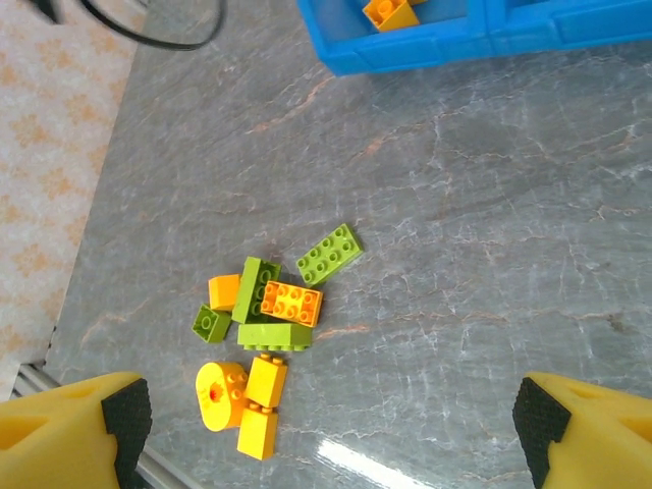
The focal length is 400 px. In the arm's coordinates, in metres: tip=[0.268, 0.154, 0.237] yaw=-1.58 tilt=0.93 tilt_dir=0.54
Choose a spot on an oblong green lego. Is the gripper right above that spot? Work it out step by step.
Oblong green lego: pixel (338, 249)
Spot straight below the gripper: (517, 372)
Error right in the image ~ -0.134 m
Error up in the image ~ 0.106 m
Image right, in the arm's axes = (cos(yaw), sin(yaw)) = (cos(-1.58), sin(-1.58)) = (-0.009, -1.000)
Image up, in the arm's axes = (-sin(yaw), cos(yaw)) = (1.000, -0.009)
Move = error right * image right + error up * image up = -0.134 * (-0.009, -1.000) + 0.106 * (1.000, -0.009) = (0.107, 0.133) m
New position = tip + move = (0.268, 0.154) + (0.107, 0.133) = (0.375, 0.287) m
Length of the move = sqrt(0.107**2 + 0.133**2) = 0.171 m
Lined up (within 0.02 m)? 0.171 >= 0.02, so no
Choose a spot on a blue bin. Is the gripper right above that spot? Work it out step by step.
Blue bin: pixel (458, 30)
Spot straight below the gripper: (517, 372)
Error right in the image ~ 0.004 m
Error up in the image ~ 0.238 m
Image right, in the arm's axes = (cos(yaw), sin(yaw)) = (cos(-1.58), sin(-1.58)) = (-0.009, -1.000)
Image up, in the arm's axes = (-sin(yaw), cos(yaw)) = (1.000, -0.009)
Move = error right * image right + error up * image up = 0.004 * (-0.009, -1.000) + 0.238 * (1.000, -0.009) = (0.238, -0.006) m
New position = tip + move = (0.268, 0.154) + (0.238, -0.006) = (0.506, 0.148) m
Length of the move = sqrt(0.238**2 + (-0.006)**2) = 0.238 m
Lined up (within 0.02 m)? 0.238 >= 0.02, so no
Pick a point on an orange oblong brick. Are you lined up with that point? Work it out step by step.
Orange oblong brick: pixel (290, 303)
Spot straight below the gripper: (517, 372)
Error right in the image ~ -0.181 m
Error up in the image ~ 0.059 m
Image right, in the arm's axes = (cos(yaw), sin(yaw)) = (cos(-1.58), sin(-1.58)) = (-0.009, -1.000)
Image up, in the arm's axes = (-sin(yaw), cos(yaw)) = (1.000, -0.009)
Move = error right * image right + error up * image up = -0.181 * (-0.009, -1.000) + 0.059 * (1.000, -0.009) = (0.061, 0.180) m
New position = tip + move = (0.268, 0.154) + (0.061, 0.180) = (0.329, 0.334) m
Length of the move = sqrt(0.061**2 + 0.180**2) = 0.190 m
Lined up (within 0.02 m)? 0.190 >= 0.02, so no
